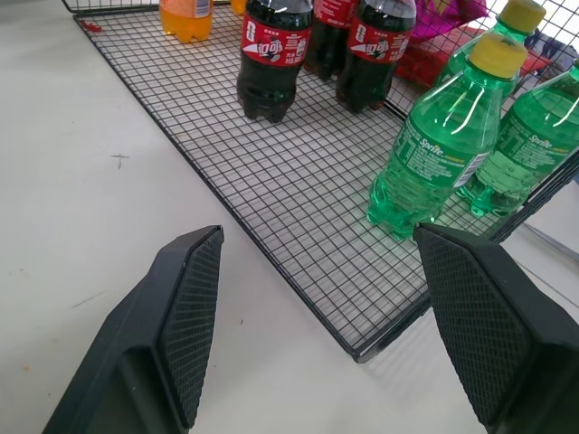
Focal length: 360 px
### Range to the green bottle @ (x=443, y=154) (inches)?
9.5 inches

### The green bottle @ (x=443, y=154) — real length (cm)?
16.4 centimeters

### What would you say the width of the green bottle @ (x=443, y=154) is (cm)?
6.1 centimeters

